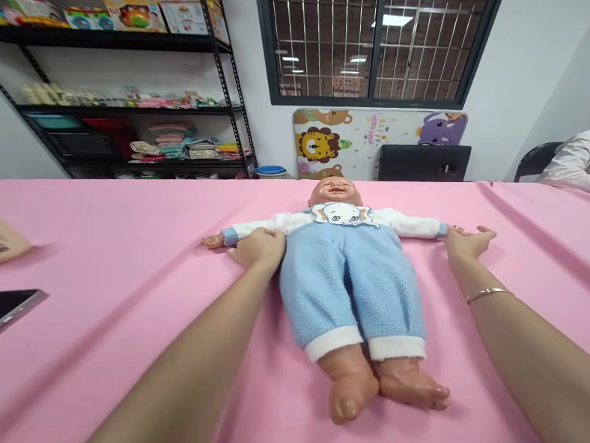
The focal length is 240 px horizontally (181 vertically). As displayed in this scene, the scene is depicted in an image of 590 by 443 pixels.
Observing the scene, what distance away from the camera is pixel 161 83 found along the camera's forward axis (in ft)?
6.91

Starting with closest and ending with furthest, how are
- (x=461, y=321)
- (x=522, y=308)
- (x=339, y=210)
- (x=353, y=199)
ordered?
(x=522, y=308) → (x=461, y=321) → (x=339, y=210) → (x=353, y=199)

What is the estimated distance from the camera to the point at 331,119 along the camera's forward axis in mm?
1965

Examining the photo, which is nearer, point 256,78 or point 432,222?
point 432,222

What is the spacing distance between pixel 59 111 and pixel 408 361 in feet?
10.22

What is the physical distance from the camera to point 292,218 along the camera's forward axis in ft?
1.50

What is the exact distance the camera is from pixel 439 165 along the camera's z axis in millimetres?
2181

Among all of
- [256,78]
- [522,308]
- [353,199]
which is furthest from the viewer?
[256,78]

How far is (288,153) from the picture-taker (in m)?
2.27

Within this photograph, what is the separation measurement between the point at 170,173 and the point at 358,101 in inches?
75.66

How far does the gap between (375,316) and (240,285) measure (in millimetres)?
157

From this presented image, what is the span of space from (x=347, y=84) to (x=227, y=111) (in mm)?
1397

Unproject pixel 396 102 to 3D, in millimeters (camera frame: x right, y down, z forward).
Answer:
(903, -1420, 2000)

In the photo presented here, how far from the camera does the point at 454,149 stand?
2106 mm

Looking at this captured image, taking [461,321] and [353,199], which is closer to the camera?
[461,321]

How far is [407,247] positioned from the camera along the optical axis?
0.41m

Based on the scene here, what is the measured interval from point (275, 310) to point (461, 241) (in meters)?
0.31

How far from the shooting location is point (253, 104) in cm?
206.3

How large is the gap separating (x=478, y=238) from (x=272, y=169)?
6.936 feet

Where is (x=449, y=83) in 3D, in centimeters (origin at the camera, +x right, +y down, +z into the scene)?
(137.3, -163.8, 190.9)

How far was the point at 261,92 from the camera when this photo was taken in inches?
79.98

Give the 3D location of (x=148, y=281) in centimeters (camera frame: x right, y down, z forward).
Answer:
(-20.5, 11.4, 39.2)
